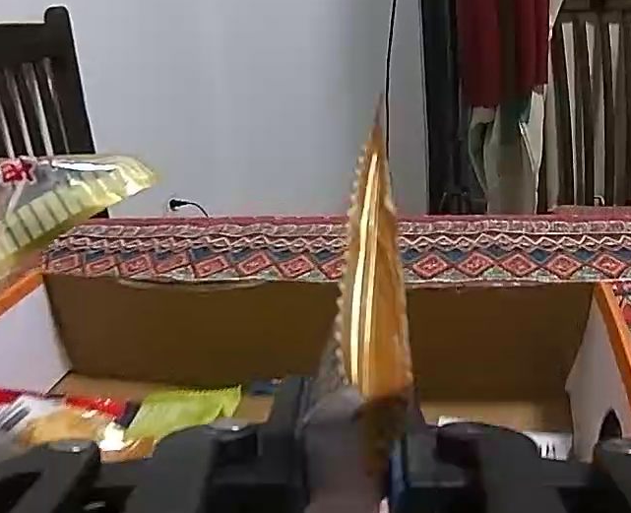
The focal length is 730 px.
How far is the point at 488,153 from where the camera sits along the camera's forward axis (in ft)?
5.33

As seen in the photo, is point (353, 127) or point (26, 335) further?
point (353, 127)

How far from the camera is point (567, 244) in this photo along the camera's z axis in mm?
595

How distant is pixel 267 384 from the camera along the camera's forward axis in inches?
16.32

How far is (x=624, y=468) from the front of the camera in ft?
0.27

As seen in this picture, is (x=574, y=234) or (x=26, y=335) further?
(x=574, y=234)

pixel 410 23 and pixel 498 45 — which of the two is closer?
pixel 498 45

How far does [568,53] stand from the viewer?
59.15 inches

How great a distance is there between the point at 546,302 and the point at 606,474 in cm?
29.5

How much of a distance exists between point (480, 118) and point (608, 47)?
0.34m

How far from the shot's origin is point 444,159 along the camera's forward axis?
190.6 centimetres

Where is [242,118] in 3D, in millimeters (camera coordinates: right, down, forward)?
(-203, -379, 1995)

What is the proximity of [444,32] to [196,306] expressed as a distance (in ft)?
4.84

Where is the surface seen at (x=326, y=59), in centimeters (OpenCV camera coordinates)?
(2.7, -52.9, 192.4)

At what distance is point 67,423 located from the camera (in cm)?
29.5

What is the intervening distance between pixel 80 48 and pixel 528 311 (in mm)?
1192

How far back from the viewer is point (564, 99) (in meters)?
1.53
